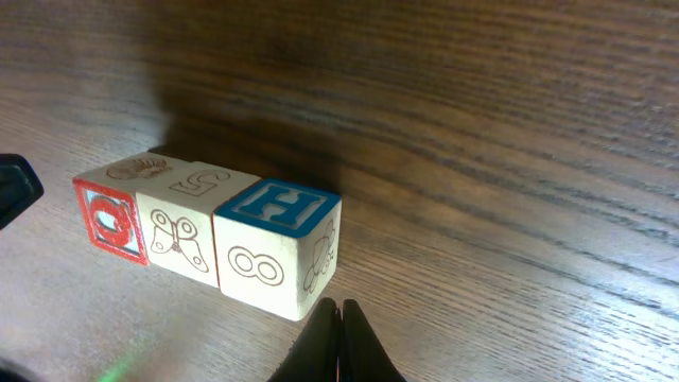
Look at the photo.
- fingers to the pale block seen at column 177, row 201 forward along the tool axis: 2.1 cm
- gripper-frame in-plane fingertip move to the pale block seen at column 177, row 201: 4.8 cm left / 2.5 cm up
